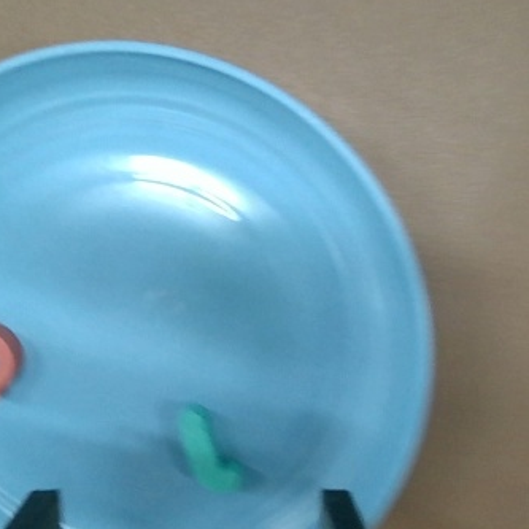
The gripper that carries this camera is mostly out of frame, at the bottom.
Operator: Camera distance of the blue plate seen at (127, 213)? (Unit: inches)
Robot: 8.3
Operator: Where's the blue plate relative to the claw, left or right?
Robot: left
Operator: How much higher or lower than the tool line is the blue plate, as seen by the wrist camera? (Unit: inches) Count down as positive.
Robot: -3.2
